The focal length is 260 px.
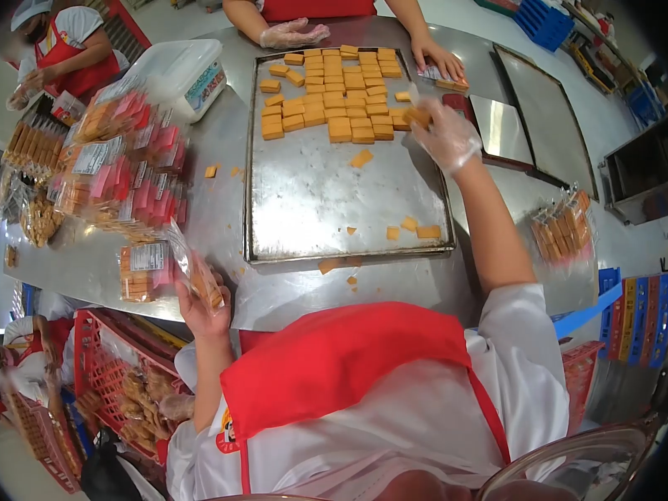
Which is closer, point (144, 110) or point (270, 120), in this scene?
point (144, 110)

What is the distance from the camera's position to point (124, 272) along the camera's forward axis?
0.354 metres

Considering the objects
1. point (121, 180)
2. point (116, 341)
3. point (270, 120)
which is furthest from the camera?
point (116, 341)

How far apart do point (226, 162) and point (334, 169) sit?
0.663 ft

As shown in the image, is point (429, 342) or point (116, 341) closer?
point (429, 342)

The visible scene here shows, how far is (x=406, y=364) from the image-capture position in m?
0.206

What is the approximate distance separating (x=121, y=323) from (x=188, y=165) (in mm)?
1102

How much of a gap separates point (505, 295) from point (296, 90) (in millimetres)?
494

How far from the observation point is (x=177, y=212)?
14.95 inches

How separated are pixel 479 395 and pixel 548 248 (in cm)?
38.3

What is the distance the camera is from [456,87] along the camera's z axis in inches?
16.77

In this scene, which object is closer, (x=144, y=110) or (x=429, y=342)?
(x=429, y=342)

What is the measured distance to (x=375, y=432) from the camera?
0.164 metres

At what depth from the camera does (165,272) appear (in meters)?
0.373

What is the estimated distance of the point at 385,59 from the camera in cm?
41.8

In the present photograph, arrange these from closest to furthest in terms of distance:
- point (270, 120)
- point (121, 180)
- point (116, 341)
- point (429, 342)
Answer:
point (429, 342), point (121, 180), point (270, 120), point (116, 341)

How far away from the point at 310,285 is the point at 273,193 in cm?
15.5

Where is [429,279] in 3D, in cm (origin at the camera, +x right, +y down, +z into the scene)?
(15.6, 4.6, 39.6)

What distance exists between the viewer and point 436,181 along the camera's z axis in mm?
394

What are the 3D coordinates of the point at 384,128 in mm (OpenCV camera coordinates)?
(88, -207, 396)

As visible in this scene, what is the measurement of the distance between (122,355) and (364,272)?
1231mm

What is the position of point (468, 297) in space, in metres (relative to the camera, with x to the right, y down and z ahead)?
(0.232, 0.080, 0.393)

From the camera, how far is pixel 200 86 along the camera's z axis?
36.6 centimetres
